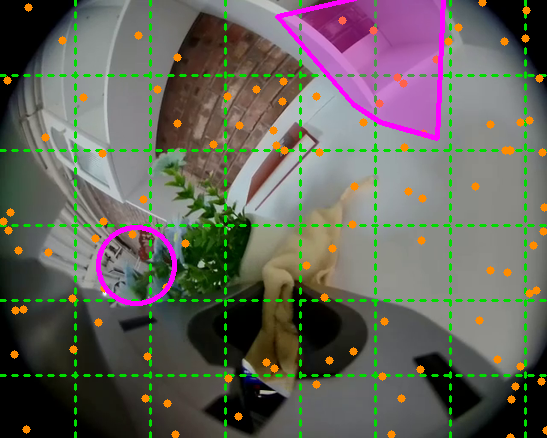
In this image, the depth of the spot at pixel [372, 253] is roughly 96 millimetres.
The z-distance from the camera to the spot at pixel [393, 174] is 102 millimetres.
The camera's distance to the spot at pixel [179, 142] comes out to 481 millimetres.
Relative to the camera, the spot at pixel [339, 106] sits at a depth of 240 millimetres.
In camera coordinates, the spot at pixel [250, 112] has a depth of 405 millimetres.
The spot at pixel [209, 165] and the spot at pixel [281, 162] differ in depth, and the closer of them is the spot at pixel [281, 162].
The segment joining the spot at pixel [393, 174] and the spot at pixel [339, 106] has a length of 269 millimetres.
